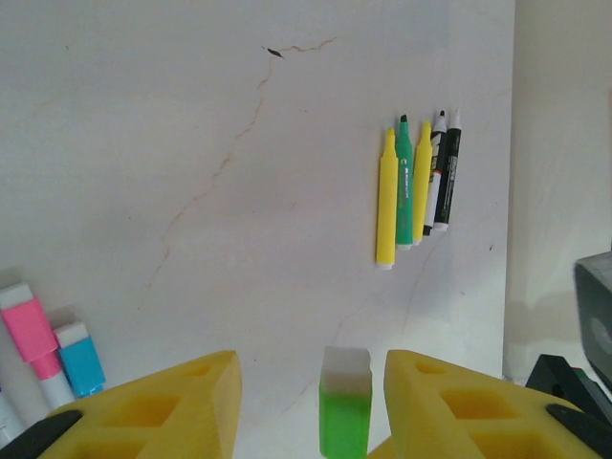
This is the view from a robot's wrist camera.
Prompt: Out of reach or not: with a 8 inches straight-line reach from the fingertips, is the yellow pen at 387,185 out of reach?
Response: yes

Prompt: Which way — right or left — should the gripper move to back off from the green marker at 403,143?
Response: left

